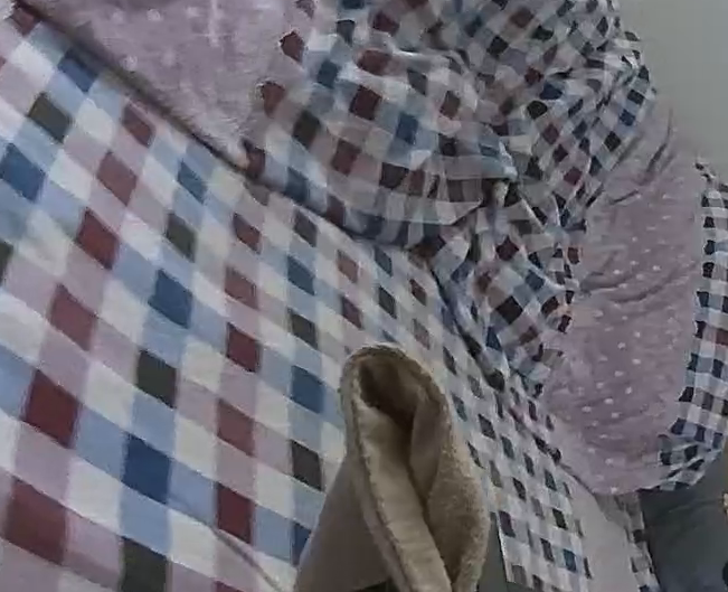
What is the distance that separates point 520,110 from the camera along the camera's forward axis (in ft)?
2.530

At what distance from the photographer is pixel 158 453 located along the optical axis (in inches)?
11.17

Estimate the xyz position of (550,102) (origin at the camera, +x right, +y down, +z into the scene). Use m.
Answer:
(0.222, -0.239, 0.796)

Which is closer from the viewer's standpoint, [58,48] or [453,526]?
[453,526]

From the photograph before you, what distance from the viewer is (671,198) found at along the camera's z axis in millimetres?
962

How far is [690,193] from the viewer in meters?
0.980

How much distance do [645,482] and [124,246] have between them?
805 millimetres

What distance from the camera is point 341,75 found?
53.7 cm

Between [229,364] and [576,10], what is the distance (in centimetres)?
66.6

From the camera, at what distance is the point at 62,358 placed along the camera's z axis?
0.264 meters

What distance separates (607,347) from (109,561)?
781mm

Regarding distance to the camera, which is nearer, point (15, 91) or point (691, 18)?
point (15, 91)

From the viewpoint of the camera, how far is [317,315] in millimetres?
453

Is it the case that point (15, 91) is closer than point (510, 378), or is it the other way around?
point (15, 91)

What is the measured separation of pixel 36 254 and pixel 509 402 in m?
0.537

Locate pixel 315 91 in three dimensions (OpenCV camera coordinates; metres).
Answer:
(-0.039, -0.157, 0.512)

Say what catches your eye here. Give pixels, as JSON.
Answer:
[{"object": "beige T-shirt", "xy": [419, 477]}]

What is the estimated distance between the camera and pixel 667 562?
0.951 meters
